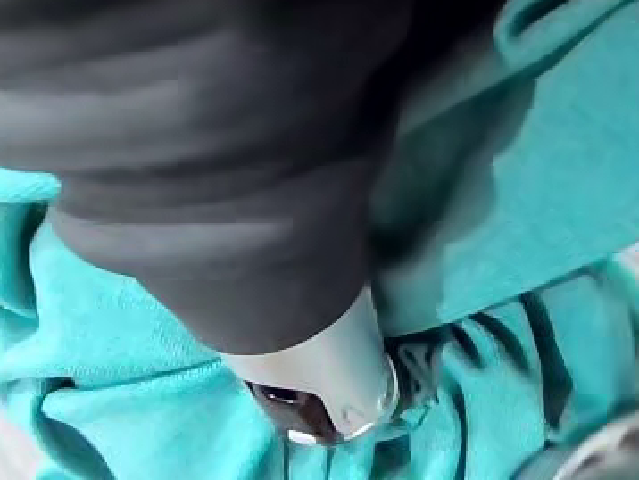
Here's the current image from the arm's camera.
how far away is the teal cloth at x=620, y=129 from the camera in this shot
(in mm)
73

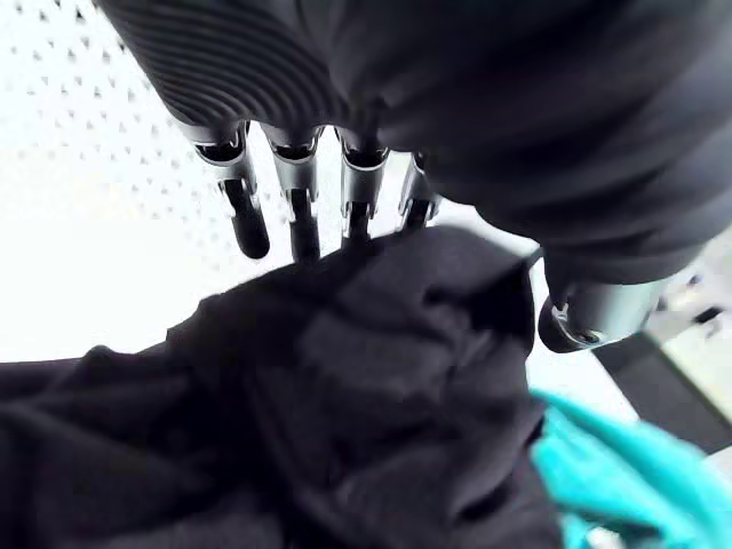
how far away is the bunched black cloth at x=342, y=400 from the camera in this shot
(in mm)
94

